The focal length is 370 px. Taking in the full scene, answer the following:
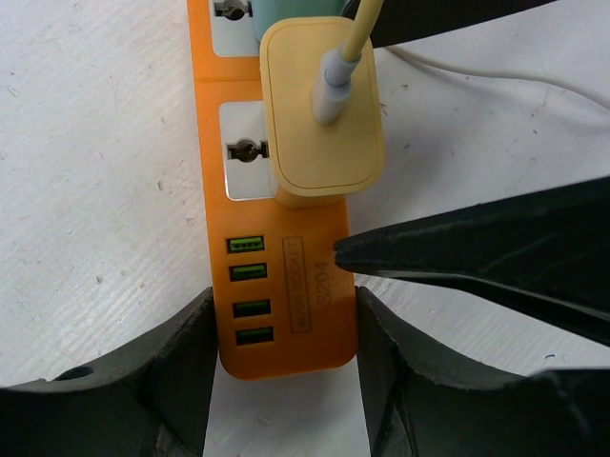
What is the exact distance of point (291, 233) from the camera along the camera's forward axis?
0.127 metres

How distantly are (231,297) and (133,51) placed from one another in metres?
0.109

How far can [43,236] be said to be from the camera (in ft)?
0.471

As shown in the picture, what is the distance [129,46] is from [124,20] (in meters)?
0.011

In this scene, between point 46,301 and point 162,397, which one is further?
point 46,301

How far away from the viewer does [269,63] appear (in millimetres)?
86

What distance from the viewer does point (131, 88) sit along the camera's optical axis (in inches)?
5.91

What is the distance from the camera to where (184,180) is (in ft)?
0.500

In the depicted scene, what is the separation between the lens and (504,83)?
0.176 metres

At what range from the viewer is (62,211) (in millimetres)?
145

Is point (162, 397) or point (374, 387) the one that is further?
point (374, 387)

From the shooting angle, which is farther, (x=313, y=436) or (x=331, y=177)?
(x=313, y=436)

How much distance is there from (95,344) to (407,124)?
16.1 cm

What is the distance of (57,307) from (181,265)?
0.050 meters

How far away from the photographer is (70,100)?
0.146 metres

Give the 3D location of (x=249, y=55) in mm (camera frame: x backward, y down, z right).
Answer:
(-126, -60, -21)

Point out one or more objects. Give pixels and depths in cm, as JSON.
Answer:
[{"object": "orange power strip", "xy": [286, 314], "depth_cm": 12.7}]

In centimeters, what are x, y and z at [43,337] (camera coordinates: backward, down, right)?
(-14.2, 4.1, -10.4)
